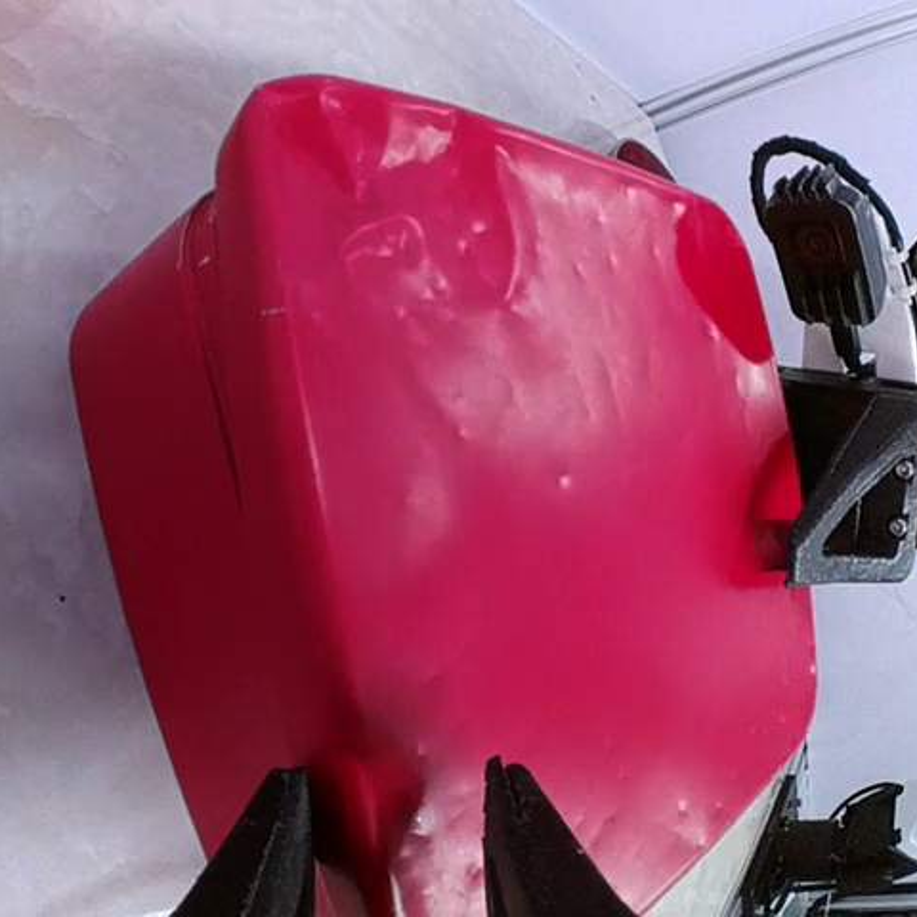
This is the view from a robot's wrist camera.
Prompt: how far is the lid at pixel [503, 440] off the gripper centerline, left or right? Report lengths in centimetres.
Response: right by 1.8 cm

Prompt: fingertips to the lid, forward component along the gripper's pointing direction only?
a. 2.8 cm
b. 4.1 cm
c. 6.1 cm
d. 1.9 cm
Response: b. 4.1 cm

Prompt: how much up/down does the arm need to go, in the end effector's frame, to face the lid straight on
a. up by 4.0 cm
b. down by 4.0 cm
Response: a. up by 4.0 cm

